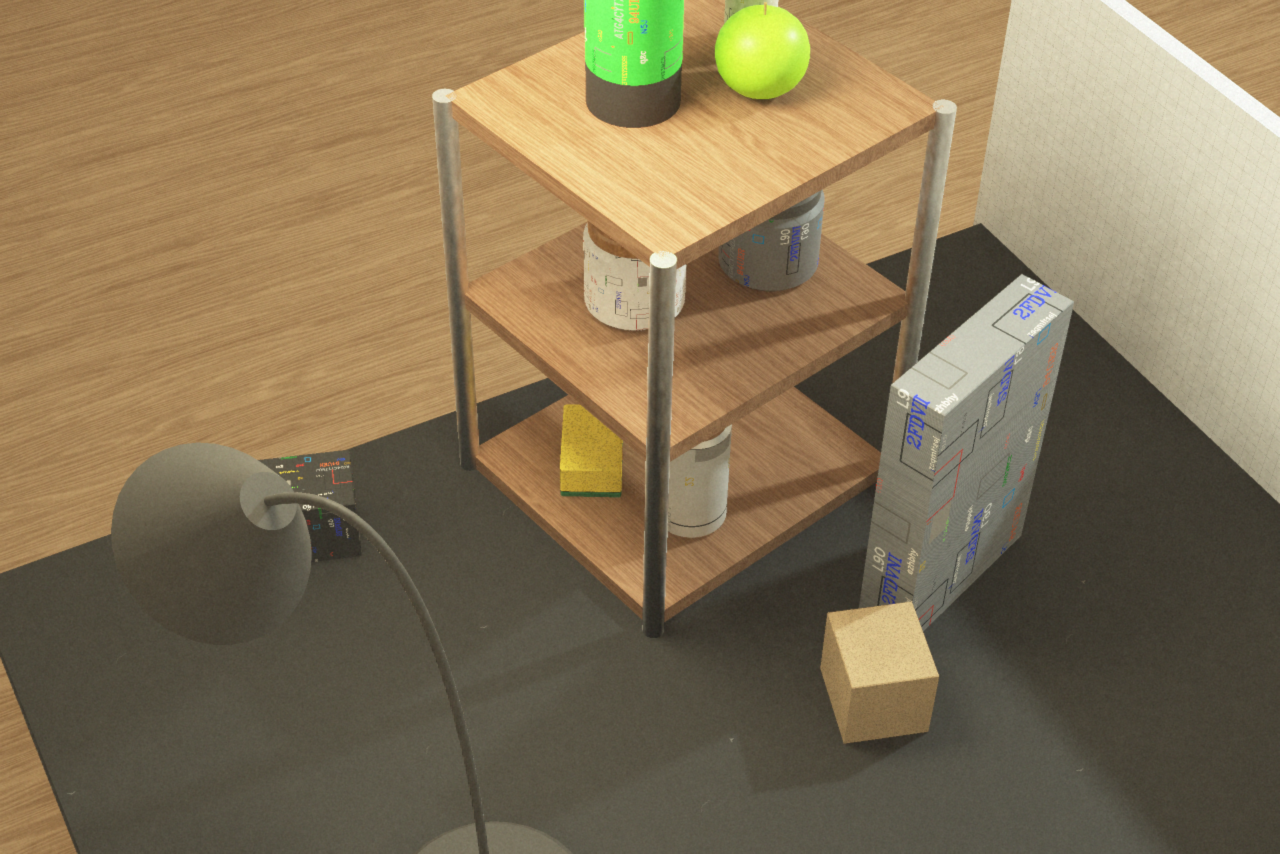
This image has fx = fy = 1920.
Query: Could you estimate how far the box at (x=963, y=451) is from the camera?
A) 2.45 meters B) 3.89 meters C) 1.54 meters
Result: C
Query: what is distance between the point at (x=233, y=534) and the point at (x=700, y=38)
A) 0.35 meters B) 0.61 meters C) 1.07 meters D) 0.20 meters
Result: B
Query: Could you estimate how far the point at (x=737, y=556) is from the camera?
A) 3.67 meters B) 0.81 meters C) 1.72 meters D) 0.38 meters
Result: C
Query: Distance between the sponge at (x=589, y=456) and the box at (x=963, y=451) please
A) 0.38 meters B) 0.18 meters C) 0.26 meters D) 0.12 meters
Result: A
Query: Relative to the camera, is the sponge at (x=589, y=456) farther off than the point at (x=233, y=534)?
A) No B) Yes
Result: B
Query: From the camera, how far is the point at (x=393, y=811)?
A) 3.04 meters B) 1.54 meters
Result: B
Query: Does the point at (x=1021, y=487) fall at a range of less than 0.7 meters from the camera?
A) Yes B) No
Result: B
